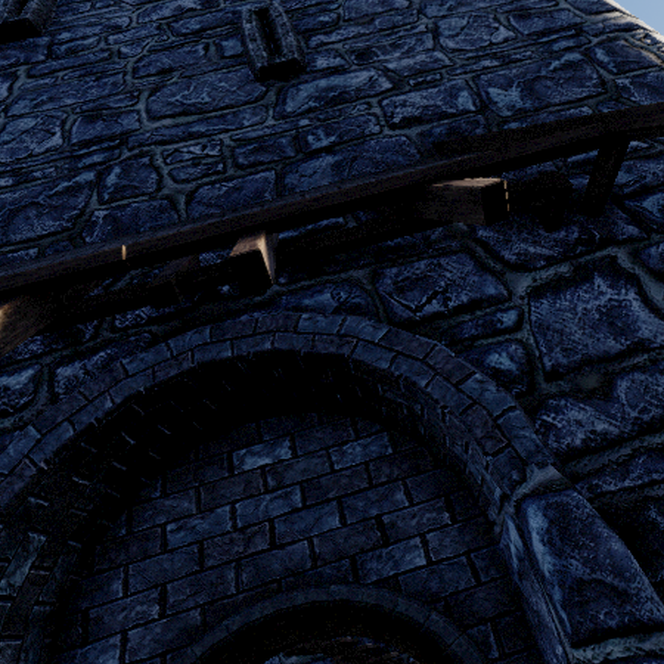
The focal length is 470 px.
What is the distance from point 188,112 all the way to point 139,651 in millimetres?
4464

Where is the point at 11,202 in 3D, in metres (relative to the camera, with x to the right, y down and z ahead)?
(-2.76, -1.14, 4.42)

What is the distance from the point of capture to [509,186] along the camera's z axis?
9.53ft

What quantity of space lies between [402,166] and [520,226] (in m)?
1.08

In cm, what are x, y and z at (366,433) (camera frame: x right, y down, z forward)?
(28, 75, 354)

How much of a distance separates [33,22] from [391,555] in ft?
24.9

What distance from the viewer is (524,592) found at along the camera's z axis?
2534mm

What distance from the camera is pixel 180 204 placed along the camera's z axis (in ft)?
13.2

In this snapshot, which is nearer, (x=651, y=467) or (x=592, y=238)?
(x=651, y=467)

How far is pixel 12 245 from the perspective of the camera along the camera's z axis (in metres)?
4.08

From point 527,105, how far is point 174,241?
3.30m

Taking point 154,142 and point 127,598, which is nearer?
point 127,598

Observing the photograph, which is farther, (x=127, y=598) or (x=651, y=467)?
(x=127, y=598)

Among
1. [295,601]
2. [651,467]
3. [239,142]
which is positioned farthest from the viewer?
[239,142]

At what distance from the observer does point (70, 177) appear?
450cm

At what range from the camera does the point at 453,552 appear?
3002 mm

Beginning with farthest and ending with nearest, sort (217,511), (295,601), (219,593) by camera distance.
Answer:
(217,511), (219,593), (295,601)

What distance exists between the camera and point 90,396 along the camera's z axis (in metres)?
3.01

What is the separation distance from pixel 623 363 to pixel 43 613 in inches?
146

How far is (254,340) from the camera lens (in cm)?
302

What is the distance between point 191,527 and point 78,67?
5374mm

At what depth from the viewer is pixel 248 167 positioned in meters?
4.16

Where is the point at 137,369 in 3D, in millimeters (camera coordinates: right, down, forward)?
(-1165, 222, 3055)
